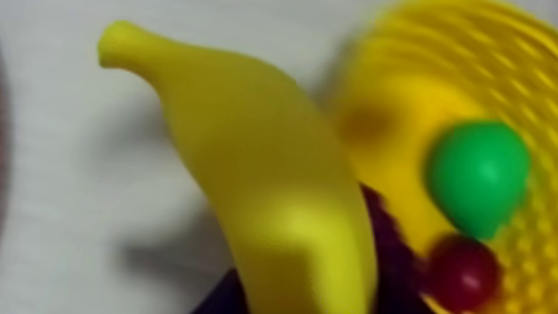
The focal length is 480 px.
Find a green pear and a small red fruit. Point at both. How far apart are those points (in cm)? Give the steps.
Green pear: pixel (477, 177), depth ≈ 26.2 cm
Small red fruit: pixel (459, 273), depth ≈ 27.0 cm
Gap in the image plane ≈ 5.7 cm
Depth gap = 27.0 − 26.2 = 0.8 cm
Straight-line distance = √(gap in the image plane² + depth gap²) = √(5.7² + 0.8²) = 5.8 cm
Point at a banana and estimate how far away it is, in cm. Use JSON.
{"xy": [259, 151], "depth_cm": 10.8}
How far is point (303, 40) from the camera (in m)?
0.297
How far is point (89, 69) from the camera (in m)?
0.268
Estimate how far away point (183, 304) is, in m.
0.272
